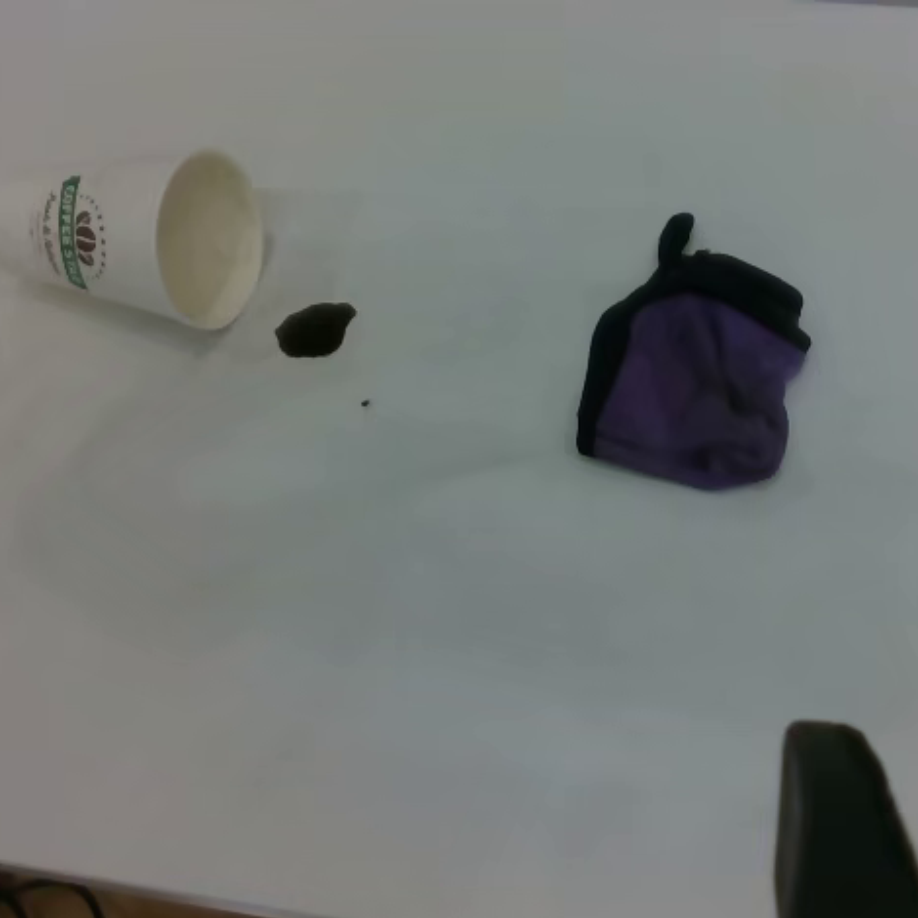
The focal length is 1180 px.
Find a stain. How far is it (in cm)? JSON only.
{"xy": [311, 333], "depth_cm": 61.6}
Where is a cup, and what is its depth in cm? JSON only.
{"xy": [159, 235], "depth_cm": 57.4}
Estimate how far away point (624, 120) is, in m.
0.69
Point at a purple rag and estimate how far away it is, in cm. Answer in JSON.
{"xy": [696, 360], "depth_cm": 56.9}
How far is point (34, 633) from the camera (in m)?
0.53
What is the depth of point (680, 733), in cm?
48.8
